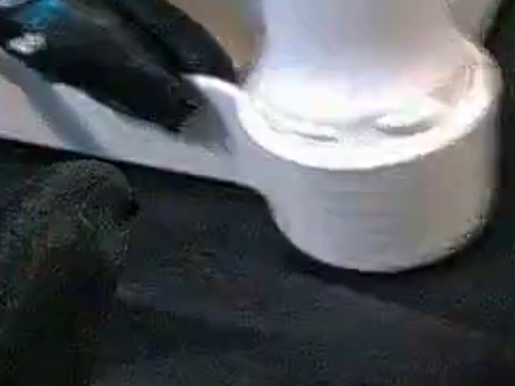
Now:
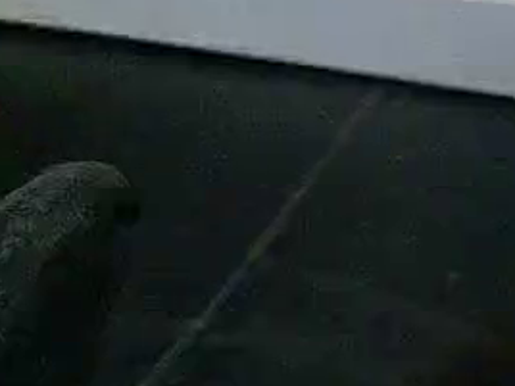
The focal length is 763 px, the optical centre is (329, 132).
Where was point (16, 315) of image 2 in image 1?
on the gripper
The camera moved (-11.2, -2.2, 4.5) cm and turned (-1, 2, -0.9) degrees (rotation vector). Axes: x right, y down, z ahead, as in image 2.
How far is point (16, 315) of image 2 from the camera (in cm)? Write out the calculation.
Same point in image 1: it moves with the camera, so can't triangulate
Depth by eye ≈ 7.6 cm
